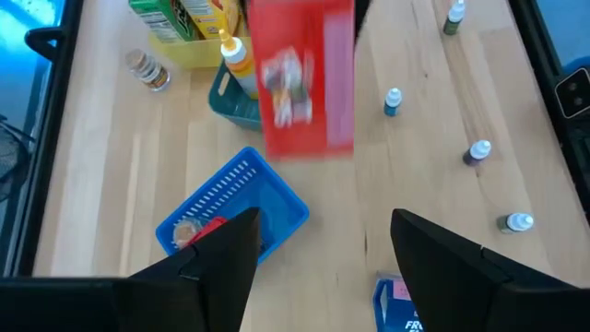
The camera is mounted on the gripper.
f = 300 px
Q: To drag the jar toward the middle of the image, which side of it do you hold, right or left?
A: right
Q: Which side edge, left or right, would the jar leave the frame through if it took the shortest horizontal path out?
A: left
